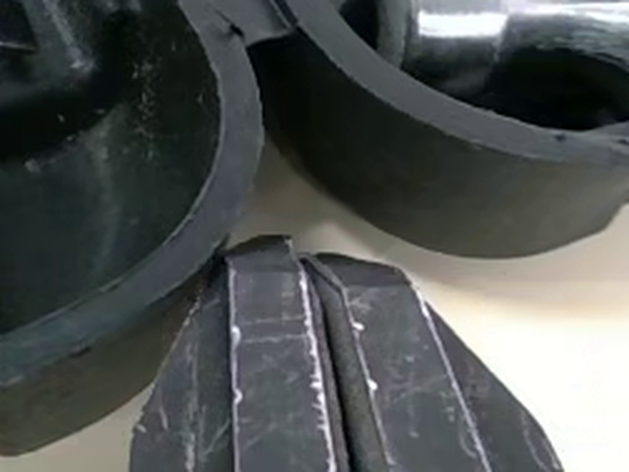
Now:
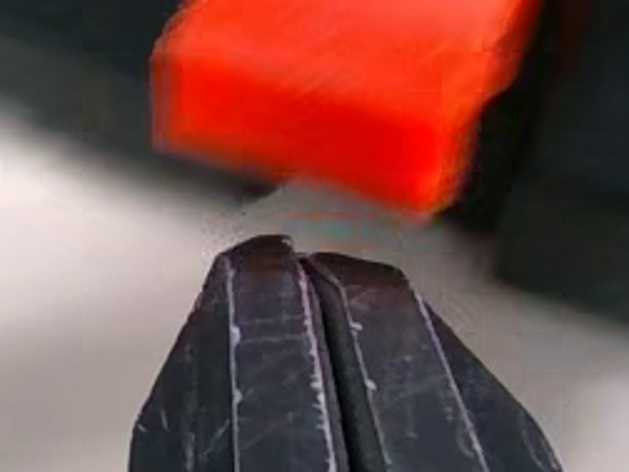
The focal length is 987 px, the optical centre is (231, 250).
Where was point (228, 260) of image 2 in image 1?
on the gripper
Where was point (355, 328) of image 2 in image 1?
on the gripper
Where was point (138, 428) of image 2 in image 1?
on the gripper
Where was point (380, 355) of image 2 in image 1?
on the gripper
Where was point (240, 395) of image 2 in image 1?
on the gripper
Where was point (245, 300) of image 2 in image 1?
on the gripper
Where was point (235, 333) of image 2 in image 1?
on the gripper
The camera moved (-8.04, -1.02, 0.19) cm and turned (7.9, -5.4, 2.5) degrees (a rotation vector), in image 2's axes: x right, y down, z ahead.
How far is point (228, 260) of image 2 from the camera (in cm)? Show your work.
In image 1: it moves with the camera, so can't triangulate
Depth by eye ≈ 9.3 cm
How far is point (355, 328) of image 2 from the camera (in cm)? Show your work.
In image 1: it moves with the camera, so can't triangulate
Depth by eye ≈ 8.0 cm
